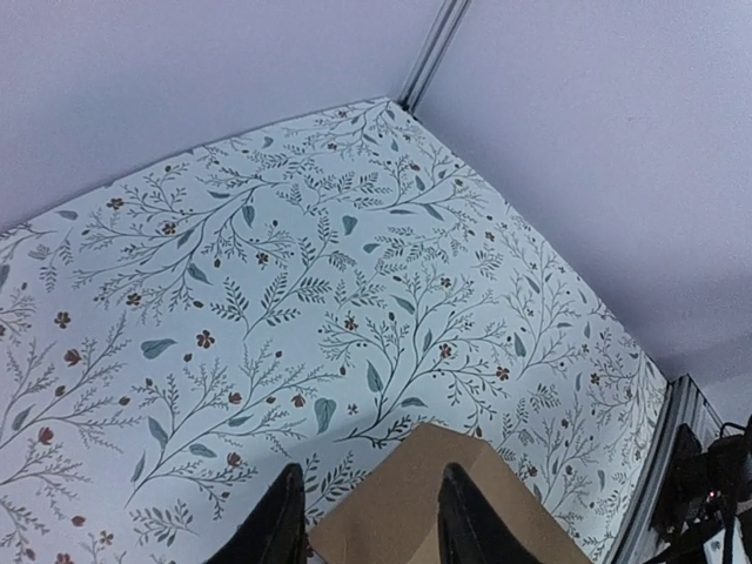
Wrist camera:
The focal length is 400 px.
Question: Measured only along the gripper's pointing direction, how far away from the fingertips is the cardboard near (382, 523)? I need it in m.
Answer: It's 0.067 m.

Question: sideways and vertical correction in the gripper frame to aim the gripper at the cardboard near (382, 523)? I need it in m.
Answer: You'd move 0.006 m right and 0.138 m down.

